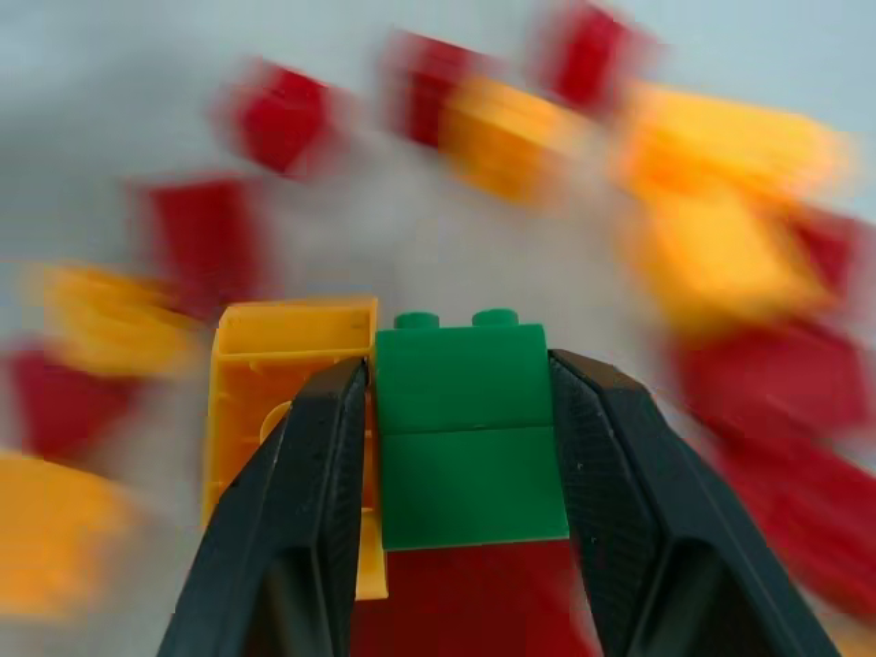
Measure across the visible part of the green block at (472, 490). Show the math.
Physical size: about 1.9 cm
Edges: (468, 432), (476, 544)
Size in pixels = sqrt((476 - 468)^2 + (544 - 432)^2) = 112 px
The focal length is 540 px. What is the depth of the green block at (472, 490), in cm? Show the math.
Depth = focal length * physical size / size in pixels = 540 * 1.9 / 112 = 9.2 cm
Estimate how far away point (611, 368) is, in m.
0.090
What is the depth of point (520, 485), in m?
0.092
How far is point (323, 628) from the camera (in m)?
0.064
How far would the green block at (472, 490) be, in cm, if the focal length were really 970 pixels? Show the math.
Depth = focal length * physical size / size in pixels = 970 * 1.9 / 112 = 16.5 cm
